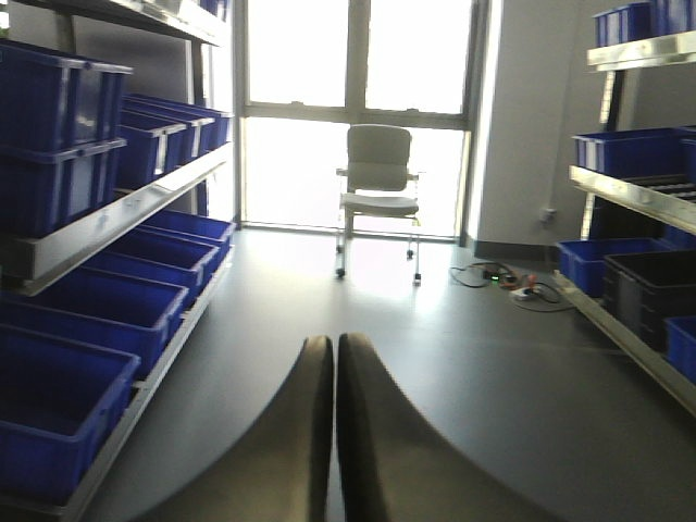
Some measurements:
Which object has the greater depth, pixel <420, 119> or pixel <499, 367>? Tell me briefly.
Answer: It's pixel <420, 119>.
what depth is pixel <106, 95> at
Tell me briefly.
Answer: It's roughly 105 centimeters from the lens.
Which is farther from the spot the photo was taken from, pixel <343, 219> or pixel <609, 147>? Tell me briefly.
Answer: Pixel <343, 219>, I'd say.
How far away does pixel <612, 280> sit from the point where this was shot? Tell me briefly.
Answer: About 216 centimeters.
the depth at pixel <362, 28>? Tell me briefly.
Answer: It's 373 centimeters away.
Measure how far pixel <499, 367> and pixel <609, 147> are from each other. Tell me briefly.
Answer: About 103 centimeters.
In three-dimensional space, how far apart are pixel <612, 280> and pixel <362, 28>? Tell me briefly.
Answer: About 243 centimeters.
